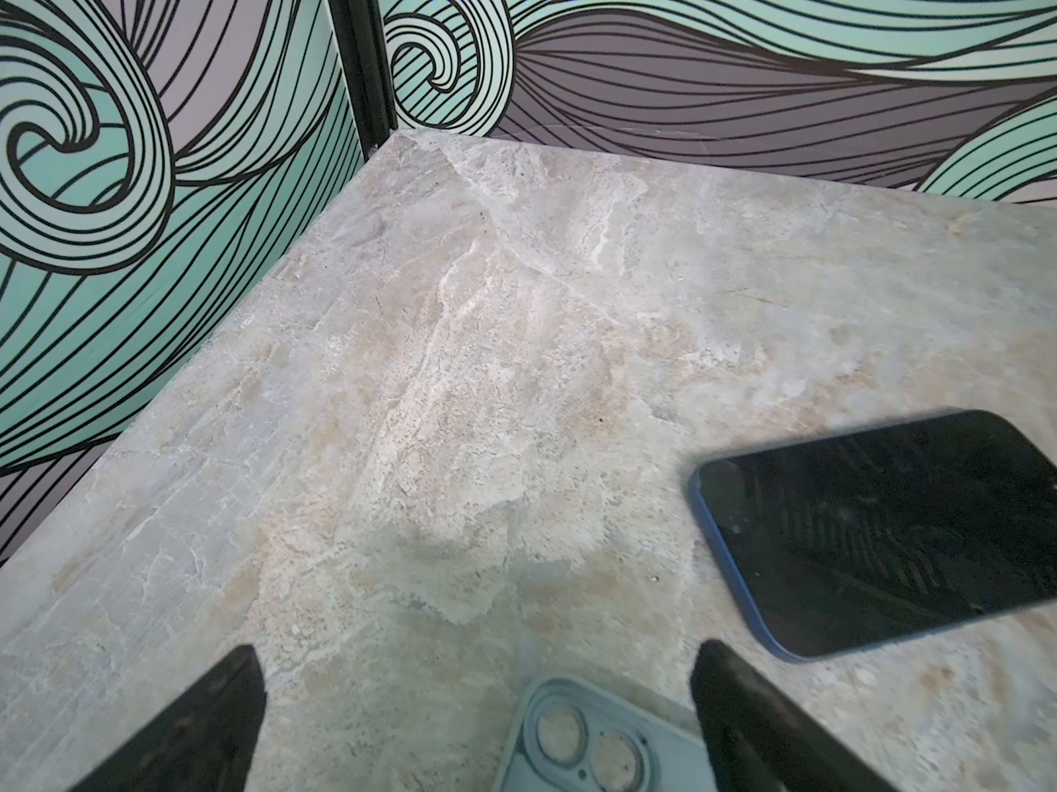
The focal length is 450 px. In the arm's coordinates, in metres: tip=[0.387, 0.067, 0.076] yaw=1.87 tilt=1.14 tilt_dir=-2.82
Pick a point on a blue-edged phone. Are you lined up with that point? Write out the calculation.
Blue-edged phone: at (896, 532)
Spot straight below the gripper: (483, 710)
Offset right in the image ~ 0.160 m
Offset up in the image ~ 0.050 m
Image right, in the arm's axes = (cos(yaw), sin(yaw)) = (cos(1.87), sin(1.87)) = (-0.295, 0.956)
Image up, in the arm's axes = (-sin(yaw), cos(yaw)) = (-0.956, -0.295)
Move = offset right * image right + offset up * image up = 0.160 * (-0.295, 0.956) + 0.050 * (-0.956, -0.295) = (-0.095, 0.138) m
New position = tip + move = (0.387, 0.067) + (-0.095, 0.138) = (0.292, 0.205) m
Length of the move = sqrt((-0.095)**2 + 0.138**2) = 0.168 m
Lined up (within 0.02 m)? 0.168 >= 0.02, so no
